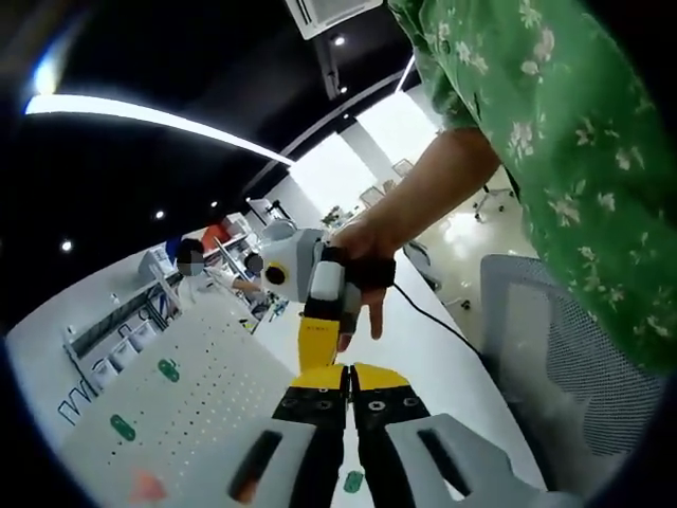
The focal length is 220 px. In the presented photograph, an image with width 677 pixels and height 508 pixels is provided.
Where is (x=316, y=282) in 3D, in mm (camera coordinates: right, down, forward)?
(-20, 17, 164)

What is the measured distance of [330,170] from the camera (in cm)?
543.5

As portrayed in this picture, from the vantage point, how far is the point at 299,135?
14.387 feet

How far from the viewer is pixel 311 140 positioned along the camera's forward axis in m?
5.128

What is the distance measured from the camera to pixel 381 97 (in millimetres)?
4580

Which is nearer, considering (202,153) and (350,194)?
(202,153)

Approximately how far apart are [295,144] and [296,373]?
4997 millimetres

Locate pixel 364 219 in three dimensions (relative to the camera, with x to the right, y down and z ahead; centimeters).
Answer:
(2.4, -4.7, 26.4)

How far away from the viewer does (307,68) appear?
8.026ft

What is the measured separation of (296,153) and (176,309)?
4656 mm

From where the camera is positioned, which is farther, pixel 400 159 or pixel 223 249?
pixel 400 159

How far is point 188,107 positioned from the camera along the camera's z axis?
1.630 meters

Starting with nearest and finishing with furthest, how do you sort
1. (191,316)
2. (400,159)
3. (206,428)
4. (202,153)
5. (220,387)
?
(206,428) → (220,387) → (191,316) → (202,153) → (400,159)

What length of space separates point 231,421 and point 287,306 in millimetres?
1216

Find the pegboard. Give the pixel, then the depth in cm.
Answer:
(179,407), 23.1 cm

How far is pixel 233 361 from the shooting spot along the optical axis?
16.19 inches

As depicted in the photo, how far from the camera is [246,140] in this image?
8.406ft

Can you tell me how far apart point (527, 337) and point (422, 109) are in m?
6.087
